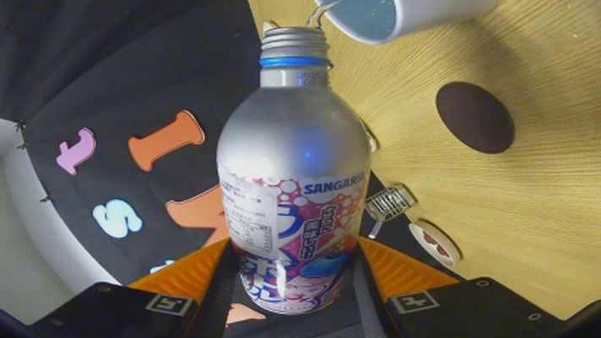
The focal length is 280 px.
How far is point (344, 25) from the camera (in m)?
0.136
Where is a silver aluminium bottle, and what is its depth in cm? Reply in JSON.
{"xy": [293, 167], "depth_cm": 9.1}
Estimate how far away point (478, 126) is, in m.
0.185
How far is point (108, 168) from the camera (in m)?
0.774
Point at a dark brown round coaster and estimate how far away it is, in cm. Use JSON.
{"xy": [474, 116], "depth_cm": 18.3}
